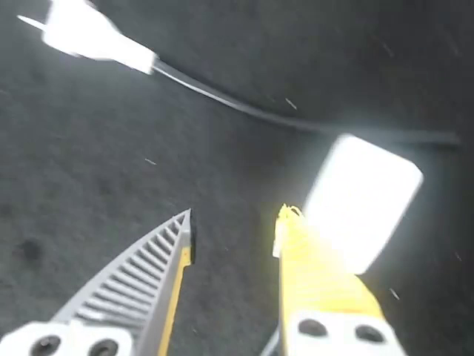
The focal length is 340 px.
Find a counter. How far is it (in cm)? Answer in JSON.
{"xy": [112, 148], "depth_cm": 15.7}
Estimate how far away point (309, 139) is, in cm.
14.7
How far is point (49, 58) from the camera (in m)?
0.154
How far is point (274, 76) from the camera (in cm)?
14.4
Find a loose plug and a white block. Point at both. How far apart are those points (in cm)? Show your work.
Loose plug: at (89, 33), depth ~ 14.6 cm
White block: at (363, 201), depth ~ 14.5 cm
Offset across the image ~ 13.8 cm
Depth offset = 14.6 - 14.5 = 0.1 cm
Straight-line distance = sqrt(offset across the image**2 + depth offset**2) = sqrt(13.8**2 + 0.1**2) = 13.8 cm
